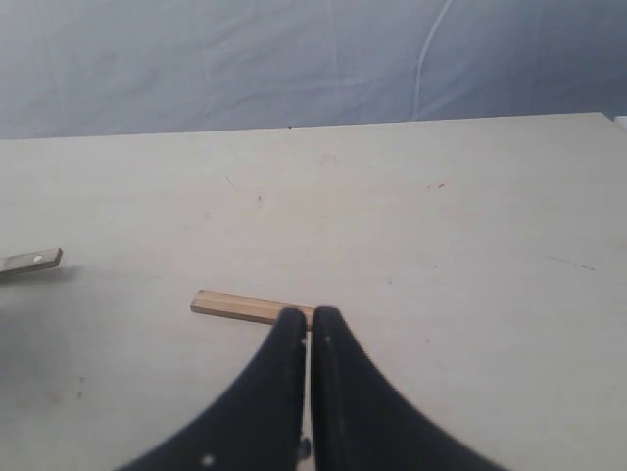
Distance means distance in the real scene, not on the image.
distance from point [247, 321] to point [280, 133] is roughly 365 millimeters
distance from point [423, 316] to point [596, 402] is roughly 122 millimeters
distance from point [606, 431] to point [47, 272] is roughly 455 millimeters
